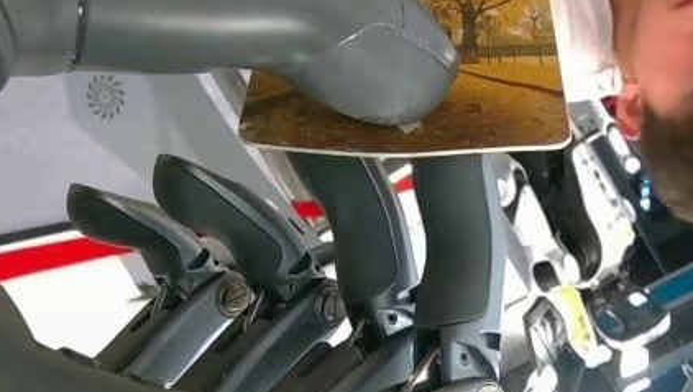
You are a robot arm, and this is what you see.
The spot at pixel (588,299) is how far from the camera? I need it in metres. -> Around 1.871 metres
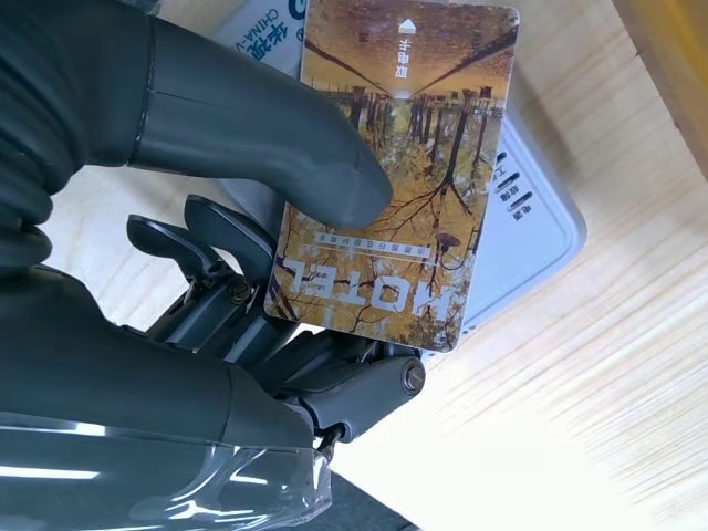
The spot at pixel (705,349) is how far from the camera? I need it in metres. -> Around 0.203 metres
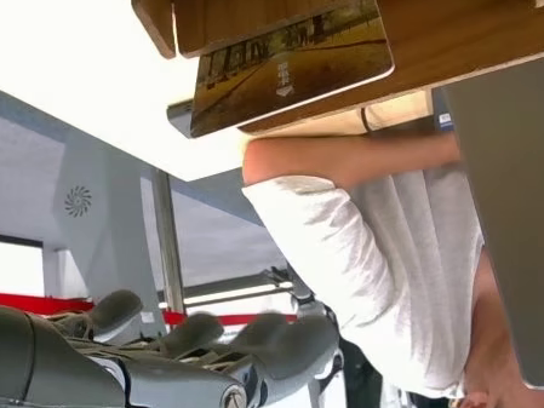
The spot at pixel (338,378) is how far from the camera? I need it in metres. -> Around 1.659 metres
